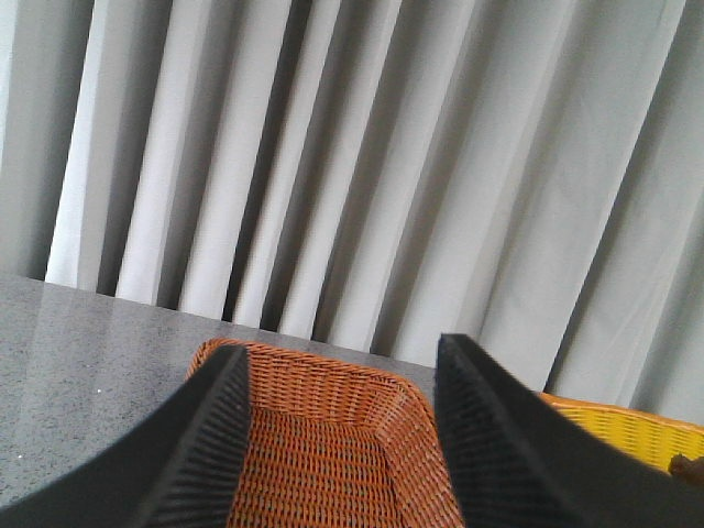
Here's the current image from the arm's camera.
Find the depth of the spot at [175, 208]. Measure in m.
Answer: 0.734 metres
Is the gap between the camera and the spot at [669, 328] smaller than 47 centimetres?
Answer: No
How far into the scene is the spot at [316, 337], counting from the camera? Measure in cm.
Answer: 81.1 centimetres
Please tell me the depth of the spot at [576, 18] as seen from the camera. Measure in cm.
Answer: 72.2 centimetres
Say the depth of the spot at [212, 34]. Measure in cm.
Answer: 69.4 centimetres
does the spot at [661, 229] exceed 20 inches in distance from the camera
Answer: Yes
